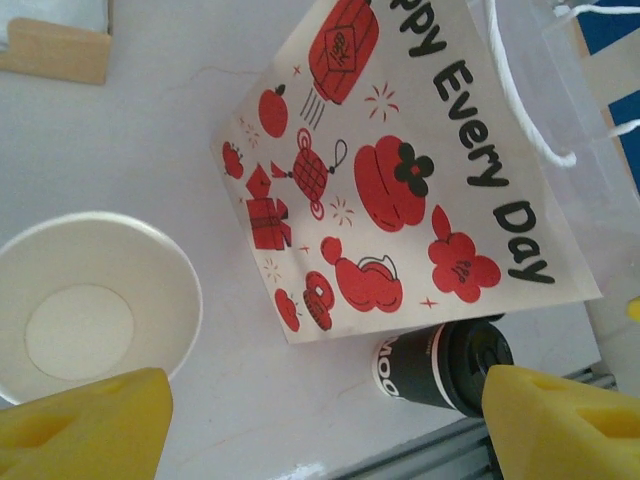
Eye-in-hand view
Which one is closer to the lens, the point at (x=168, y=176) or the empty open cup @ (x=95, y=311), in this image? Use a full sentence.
Between the point at (x=168, y=176) and the empty open cup @ (x=95, y=311), the lens is nearest to the empty open cup @ (x=95, y=311).
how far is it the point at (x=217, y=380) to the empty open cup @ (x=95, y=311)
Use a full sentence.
The distance from the point at (x=217, y=380) to the empty open cup @ (x=95, y=311) is 11.0 centimetres.
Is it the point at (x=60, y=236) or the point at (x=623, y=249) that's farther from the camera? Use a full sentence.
Measured from the camera, the farther of the point at (x=60, y=236) and the point at (x=623, y=249) is the point at (x=623, y=249).
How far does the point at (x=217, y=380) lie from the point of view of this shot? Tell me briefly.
The point at (x=217, y=380) sits 32.4 centimetres from the camera.
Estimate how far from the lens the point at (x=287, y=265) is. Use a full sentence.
From the lens, the point at (x=287, y=265) is about 33.7 centimetres away.
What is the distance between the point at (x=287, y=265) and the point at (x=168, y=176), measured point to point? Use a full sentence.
The Euclidean distance from the point at (x=287, y=265) to the point at (x=168, y=176) measures 13.4 centimetres.
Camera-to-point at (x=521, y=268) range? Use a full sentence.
The distance from the camera to the point at (x=521, y=268) is 18.7 centimetres.
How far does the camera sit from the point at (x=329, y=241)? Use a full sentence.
In this image, the depth of the point at (x=329, y=241) is roughly 28.5 centimetres.
